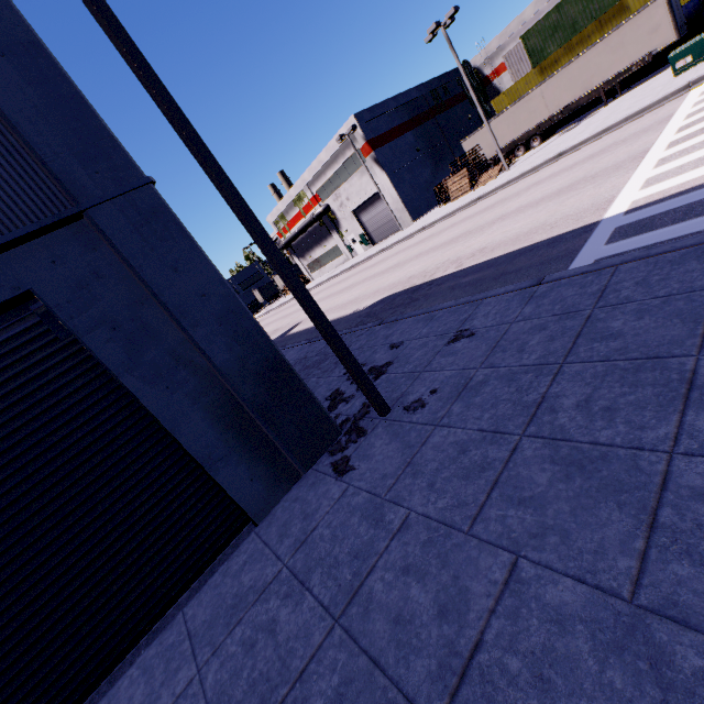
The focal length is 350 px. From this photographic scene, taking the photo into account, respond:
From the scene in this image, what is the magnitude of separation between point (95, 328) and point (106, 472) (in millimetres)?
1983

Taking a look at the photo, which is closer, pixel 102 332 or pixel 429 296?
pixel 102 332

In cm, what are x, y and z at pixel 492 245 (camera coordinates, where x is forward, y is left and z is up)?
(1195, -476, 360)

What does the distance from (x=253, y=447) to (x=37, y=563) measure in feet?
9.45

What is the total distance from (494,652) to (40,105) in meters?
7.31

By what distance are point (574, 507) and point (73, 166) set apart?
6.70 meters

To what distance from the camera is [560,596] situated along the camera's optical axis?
242 cm

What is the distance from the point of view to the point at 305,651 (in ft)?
10.5

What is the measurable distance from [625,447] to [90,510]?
6241mm

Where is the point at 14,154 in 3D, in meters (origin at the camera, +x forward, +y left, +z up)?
(4.37, 4.18, 2.45)

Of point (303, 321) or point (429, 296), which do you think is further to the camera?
point (303, 321)

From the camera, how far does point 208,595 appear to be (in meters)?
4.67

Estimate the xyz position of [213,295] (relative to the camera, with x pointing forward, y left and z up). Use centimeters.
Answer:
(531, 208, 85)

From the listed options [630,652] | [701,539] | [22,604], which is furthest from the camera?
[22,604]

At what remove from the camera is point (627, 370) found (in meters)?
3.73

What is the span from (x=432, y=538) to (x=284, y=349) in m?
14.5

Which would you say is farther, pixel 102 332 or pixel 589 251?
pixel 589 251

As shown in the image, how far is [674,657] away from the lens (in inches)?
74.8

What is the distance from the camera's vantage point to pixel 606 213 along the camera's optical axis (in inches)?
331

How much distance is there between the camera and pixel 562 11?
27.2 meters

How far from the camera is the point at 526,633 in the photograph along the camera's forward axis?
236cm

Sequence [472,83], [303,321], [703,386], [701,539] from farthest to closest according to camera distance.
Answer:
[472,83] → [303,321] → [703,386] → [701,539]

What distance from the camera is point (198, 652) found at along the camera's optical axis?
393 cm
